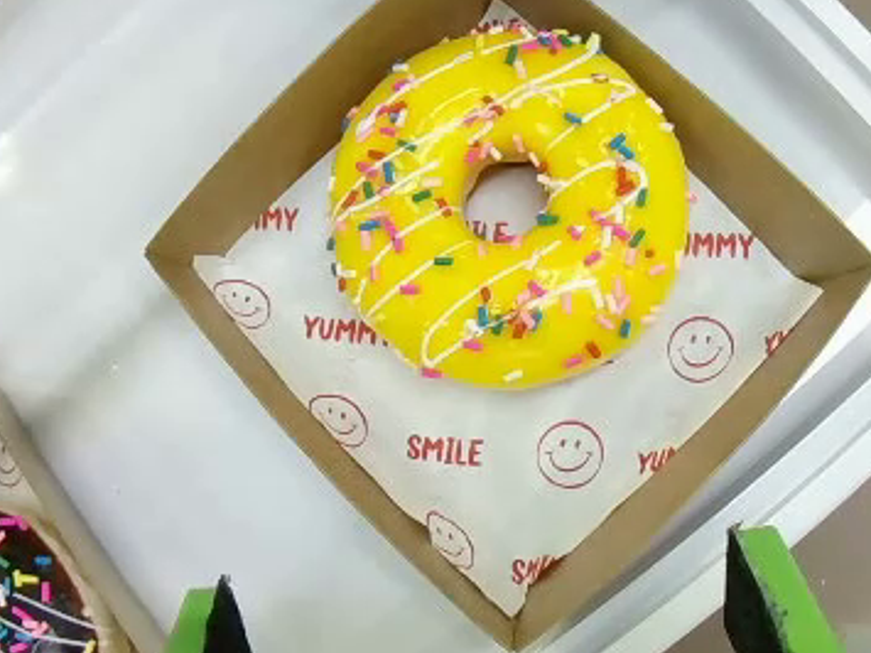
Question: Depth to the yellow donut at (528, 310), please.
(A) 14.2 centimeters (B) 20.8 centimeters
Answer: (B) 20.8 centimeters

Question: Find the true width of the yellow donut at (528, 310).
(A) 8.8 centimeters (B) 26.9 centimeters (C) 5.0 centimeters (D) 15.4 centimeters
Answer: (A) 8.8 centimeters

